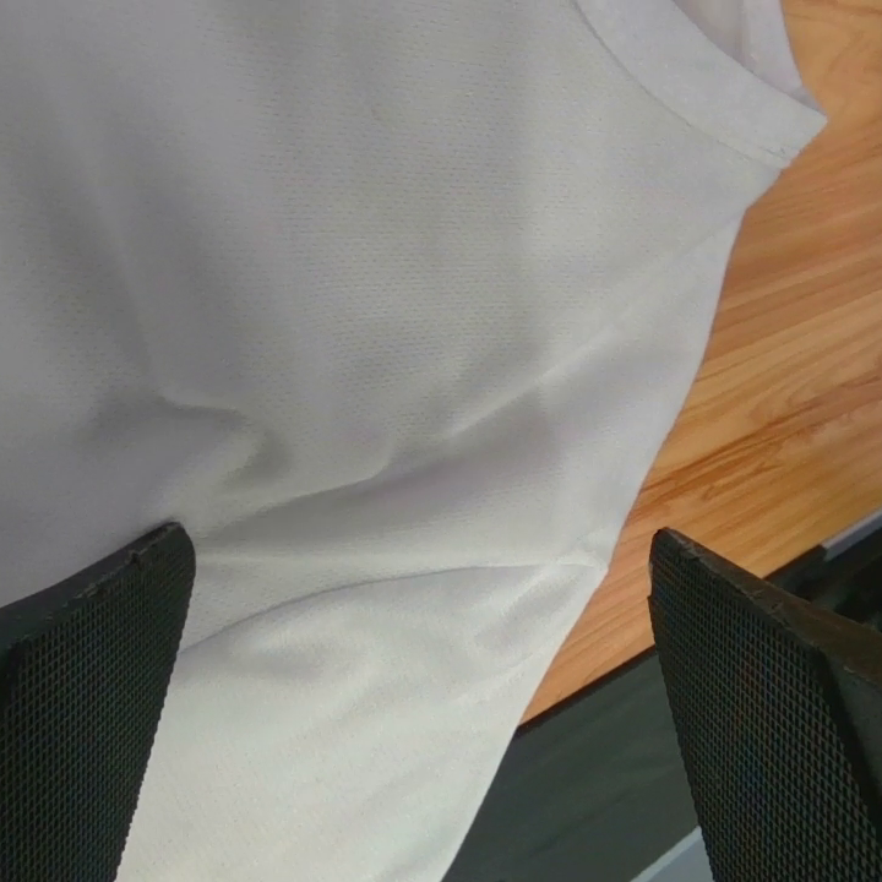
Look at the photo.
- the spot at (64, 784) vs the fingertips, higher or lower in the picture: lower
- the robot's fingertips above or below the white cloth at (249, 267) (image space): below
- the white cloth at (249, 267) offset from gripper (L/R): left 3.0 centimetres
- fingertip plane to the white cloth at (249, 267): 3.3 centimetres
